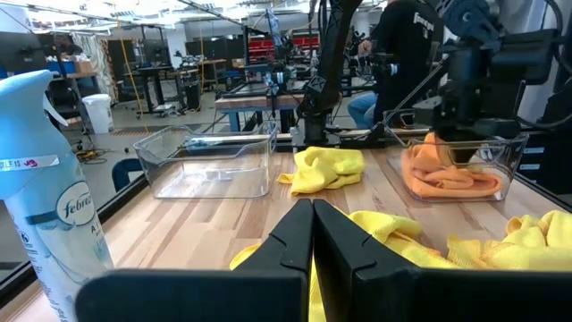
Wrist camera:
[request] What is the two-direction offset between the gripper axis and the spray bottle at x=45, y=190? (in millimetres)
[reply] To center the spray bottle at x=45, y=190 on the tool axis, the gripper moves 212 millimetres to the left and 47 millimetres down.
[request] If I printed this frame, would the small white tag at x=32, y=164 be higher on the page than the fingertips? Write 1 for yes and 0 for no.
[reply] 1.
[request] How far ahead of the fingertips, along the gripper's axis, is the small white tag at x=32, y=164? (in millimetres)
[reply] 118 millimetres forward.
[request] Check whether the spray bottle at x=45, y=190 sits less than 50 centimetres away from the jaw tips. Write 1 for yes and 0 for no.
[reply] 1
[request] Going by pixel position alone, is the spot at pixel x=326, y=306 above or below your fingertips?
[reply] The spot at pixel x=326, y=306 appears below the fingertips in the picture.
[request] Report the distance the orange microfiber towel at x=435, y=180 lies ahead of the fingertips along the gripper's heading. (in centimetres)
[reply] Close to 35.2 centimetres.
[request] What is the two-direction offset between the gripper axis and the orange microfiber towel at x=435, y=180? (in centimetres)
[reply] It's 23.8 centimetres to the right and 13.7 centimetres down.
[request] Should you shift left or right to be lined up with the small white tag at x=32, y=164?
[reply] Left for the small white tag at x=32, y=164.
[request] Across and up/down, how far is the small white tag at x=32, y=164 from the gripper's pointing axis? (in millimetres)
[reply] The alignment correction needed for the small white tag at x=32, y=164 in the gripper's own frame is 215 millimetres to the left and 23 millimetres down.
